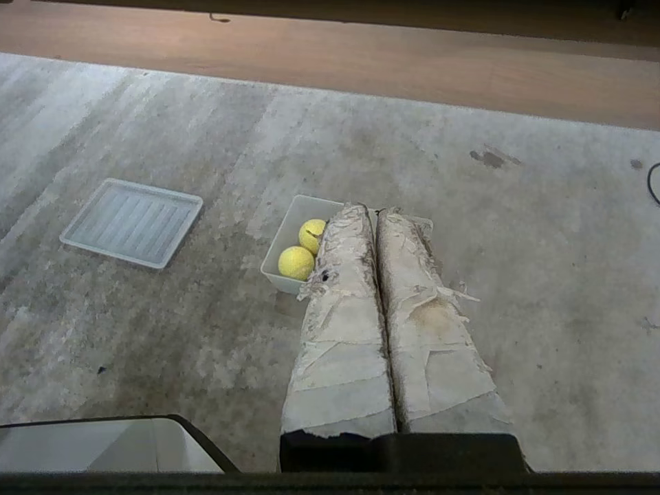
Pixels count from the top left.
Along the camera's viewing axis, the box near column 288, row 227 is 0.856m out.
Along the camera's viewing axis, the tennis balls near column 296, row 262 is 0.776m out.
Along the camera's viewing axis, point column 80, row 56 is 1.378m out.
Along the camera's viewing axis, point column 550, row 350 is 0.700m out.
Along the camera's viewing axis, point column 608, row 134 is 0.933m out.
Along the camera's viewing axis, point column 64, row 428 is 0.477m out.
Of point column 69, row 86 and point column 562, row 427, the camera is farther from point column 69, row 86.
